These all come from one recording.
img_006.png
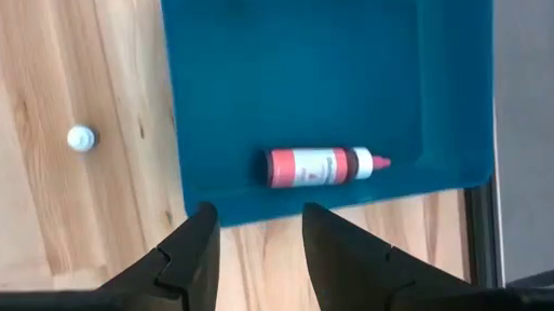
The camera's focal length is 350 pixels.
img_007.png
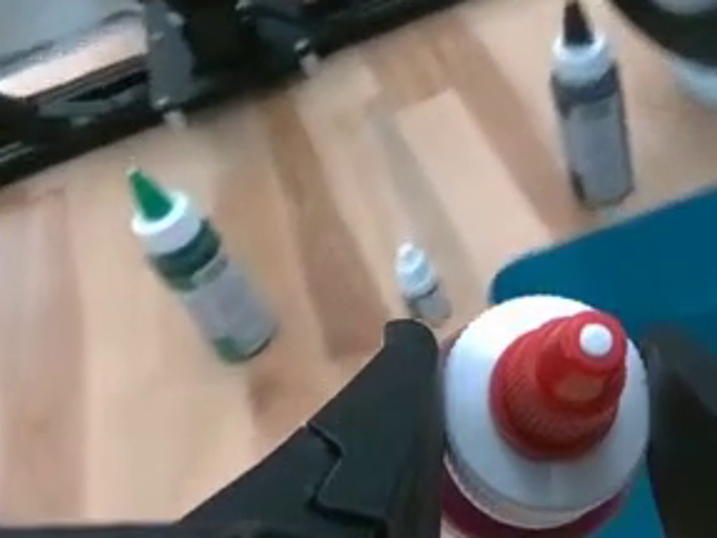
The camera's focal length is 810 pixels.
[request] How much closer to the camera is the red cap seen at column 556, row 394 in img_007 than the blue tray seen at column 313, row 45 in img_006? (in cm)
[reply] 22.9 centimeters
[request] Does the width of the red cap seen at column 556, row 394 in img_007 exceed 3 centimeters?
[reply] nope
